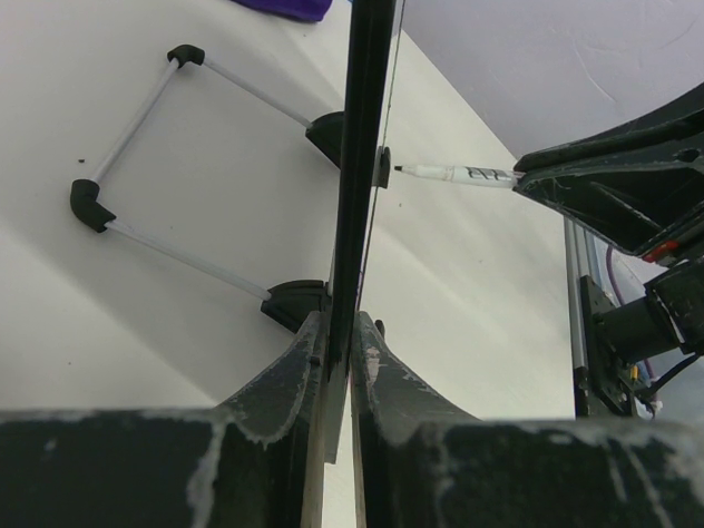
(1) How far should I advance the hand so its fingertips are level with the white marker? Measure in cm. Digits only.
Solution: 13.6
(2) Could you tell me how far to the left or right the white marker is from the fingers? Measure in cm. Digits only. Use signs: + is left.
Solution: -8.7
